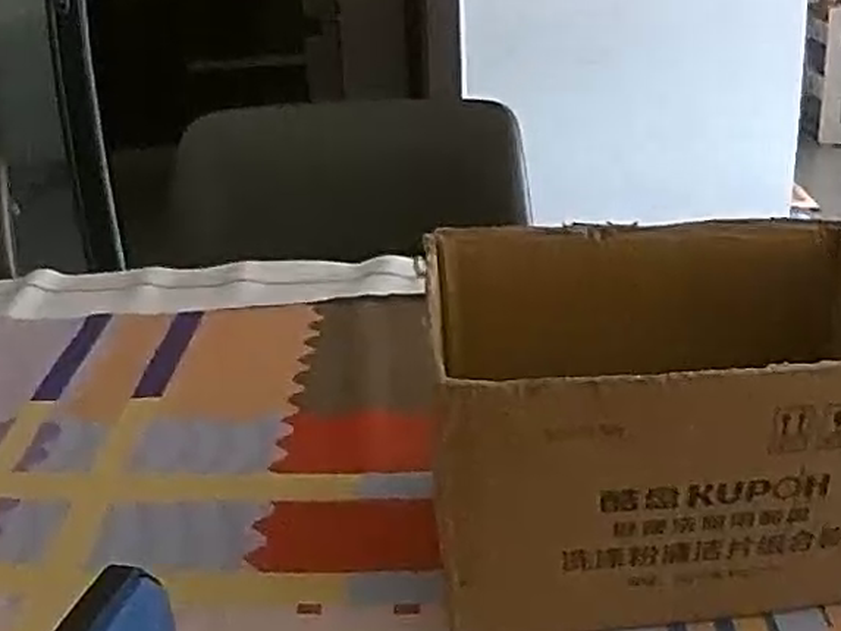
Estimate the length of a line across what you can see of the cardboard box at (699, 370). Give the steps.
True size ≈ 20.5 cm
Opposite edges: (694, 224), (708, 617)
Size in the image = √((708 − 694)² + (617 − 224)²) = 393 px
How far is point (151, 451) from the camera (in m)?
0.549
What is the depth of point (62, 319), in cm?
71.6
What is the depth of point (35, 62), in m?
1.550
